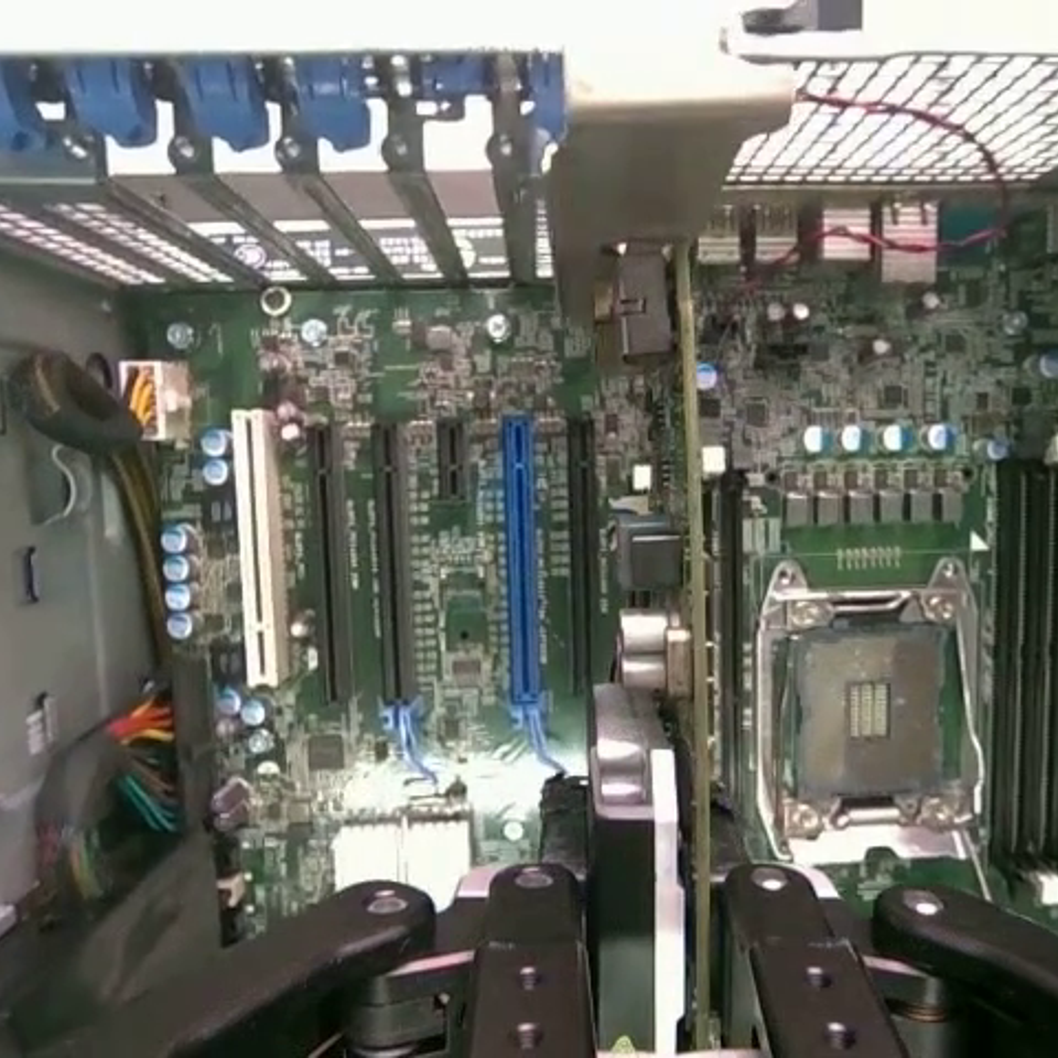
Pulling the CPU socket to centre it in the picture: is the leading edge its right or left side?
left
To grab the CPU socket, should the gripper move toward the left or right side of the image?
right
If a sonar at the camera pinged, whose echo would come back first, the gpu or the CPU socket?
the gpu
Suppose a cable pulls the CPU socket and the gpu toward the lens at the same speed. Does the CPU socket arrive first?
no
